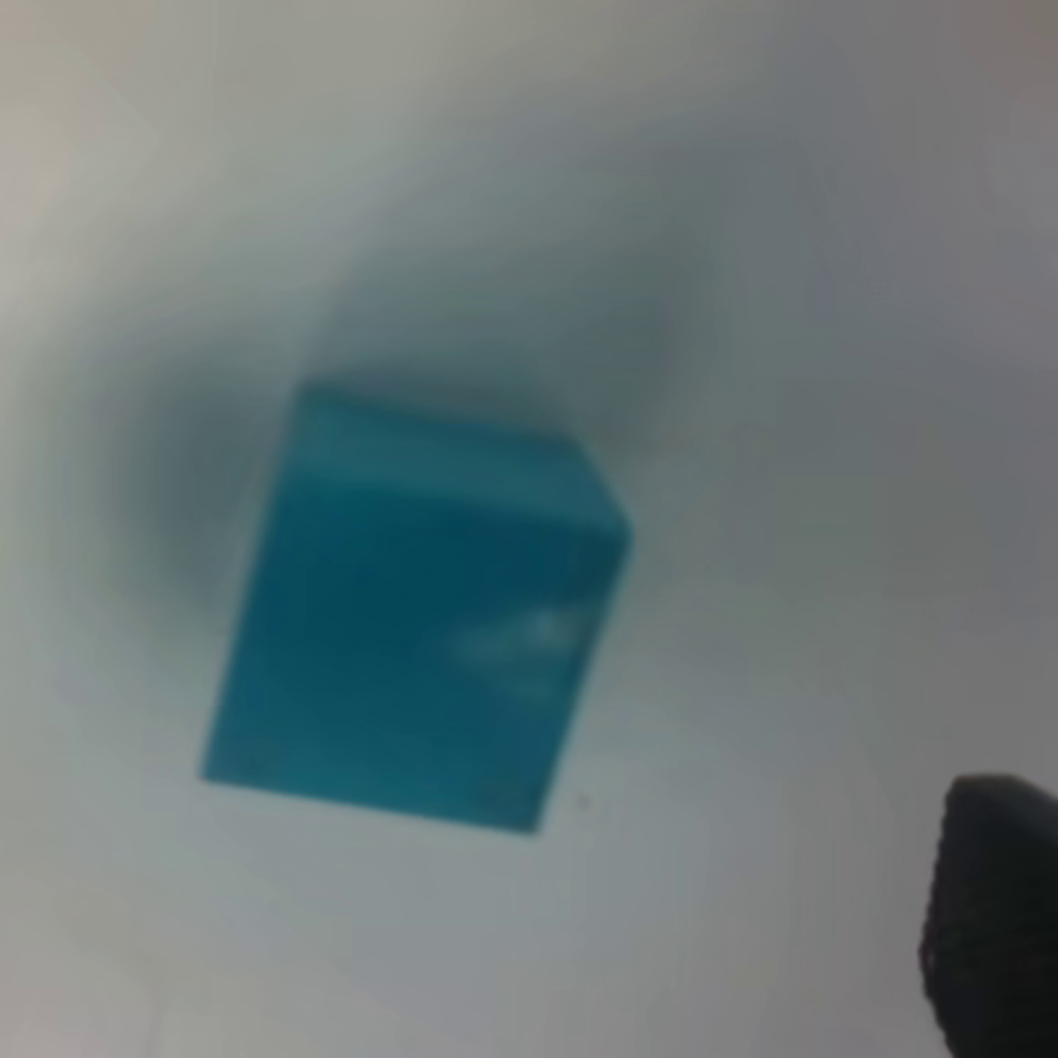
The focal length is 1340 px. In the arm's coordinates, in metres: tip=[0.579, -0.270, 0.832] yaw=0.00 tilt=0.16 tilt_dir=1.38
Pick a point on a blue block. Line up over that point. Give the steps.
Blue block: pixel (444, 556)
Where the gripper would land: (362, 732)
Offset right in the image ≈ 0.008 m
Offset up in the image ≈ 0.021 m
Image right, in the arm's axes = (cos(yaw), sin(yaw)) = (cos(0.00), sin(0.00)) = (1.000, 0.000)
Image up, in the arm's axes = (-sin(yaw), cos(yaw)) = (0.000, 1.000)
Move = offset right × image right + offset up × image up = 0.008 × (1.000, 0.000) + 0.021 × (0.000, 1.000) = (0.008, 0.021) m
Goal = tip + move = (0.579, -0.270) + (0.008, 0.021) = (0.587, -0.249) m
Length of the move = √(0.008² + 0.021²) = 0.022 m
Lined up already (within 0.02 m)? 0.022 ≥ 0.02, so no
